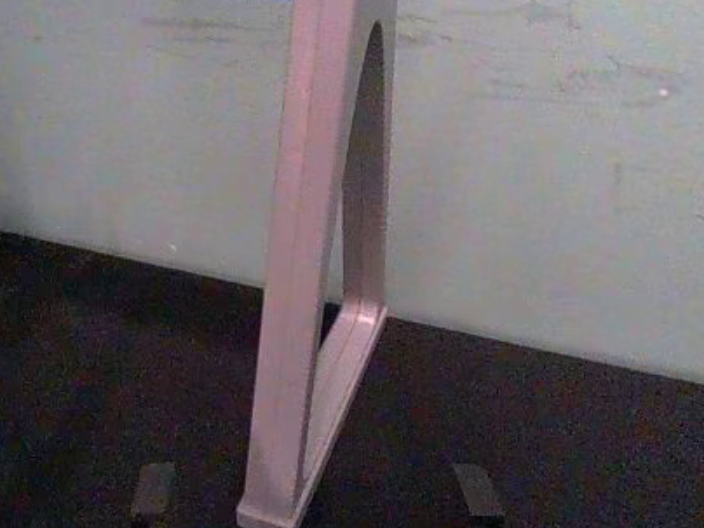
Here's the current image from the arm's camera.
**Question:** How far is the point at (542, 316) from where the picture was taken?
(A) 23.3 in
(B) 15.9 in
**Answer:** (B)

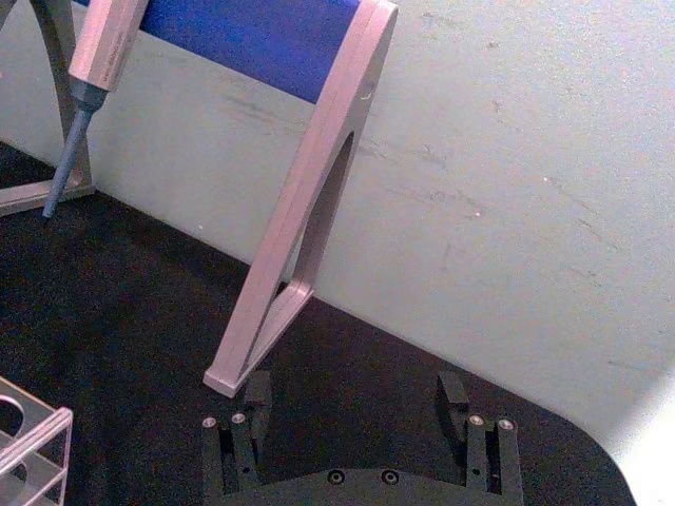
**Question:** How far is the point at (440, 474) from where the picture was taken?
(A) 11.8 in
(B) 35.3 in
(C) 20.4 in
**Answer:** (A)

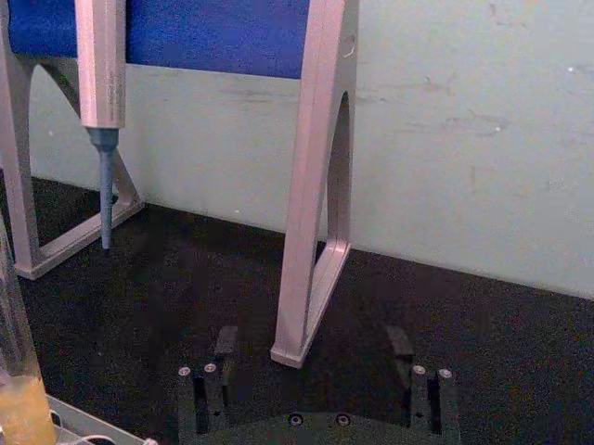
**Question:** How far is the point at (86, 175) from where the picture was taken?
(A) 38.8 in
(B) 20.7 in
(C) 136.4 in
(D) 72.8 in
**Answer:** (B)

